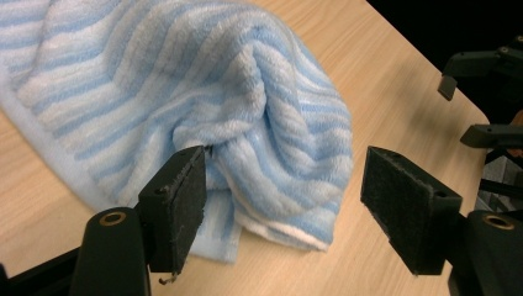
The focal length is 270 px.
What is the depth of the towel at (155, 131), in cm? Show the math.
True size ≈ 20.2 cm
Edges: (20, 131), (350, 131)
Size in pixels = 350 − 20 = 330 px
Distance = focal length × true size / size in pixels = 270 × 20.2 / 330 = 16.5 cm
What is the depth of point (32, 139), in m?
0.159
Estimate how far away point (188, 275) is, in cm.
16.1
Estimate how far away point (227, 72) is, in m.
0.159
